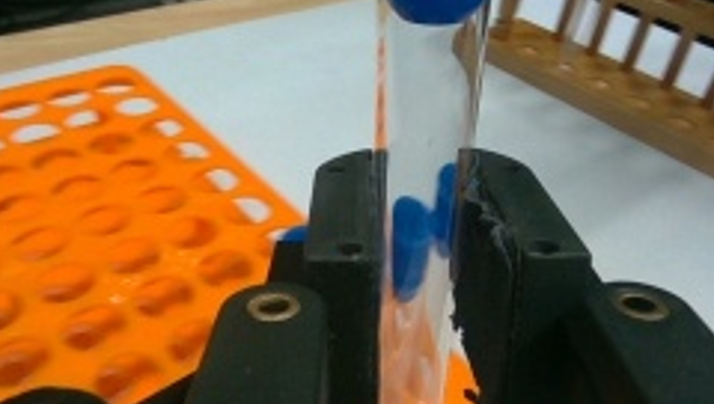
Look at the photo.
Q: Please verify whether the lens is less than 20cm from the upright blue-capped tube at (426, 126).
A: yep
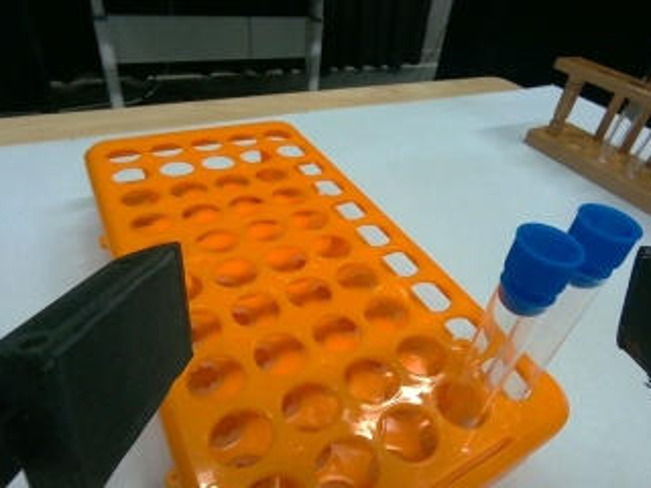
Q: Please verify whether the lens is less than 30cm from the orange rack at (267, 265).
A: yep
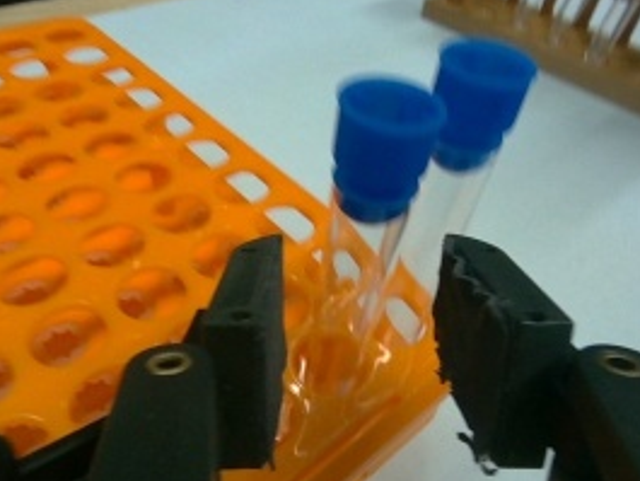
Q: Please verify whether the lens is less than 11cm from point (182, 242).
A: nope
